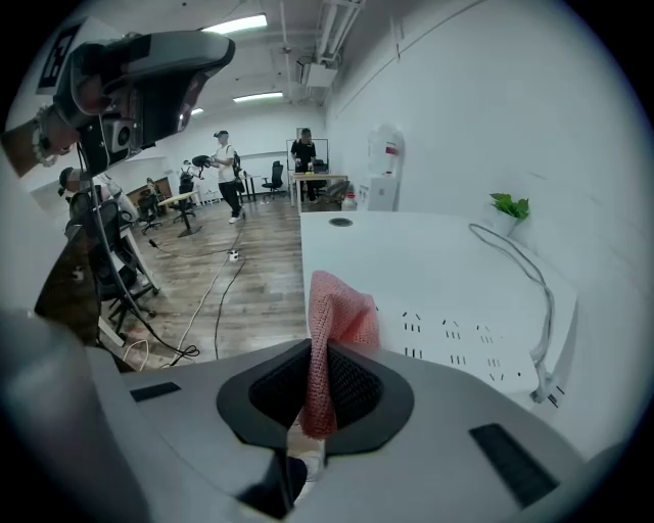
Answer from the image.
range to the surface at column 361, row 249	30.8 cm.
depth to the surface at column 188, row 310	105.7 cm.
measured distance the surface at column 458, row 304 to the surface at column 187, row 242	327.2 cm.
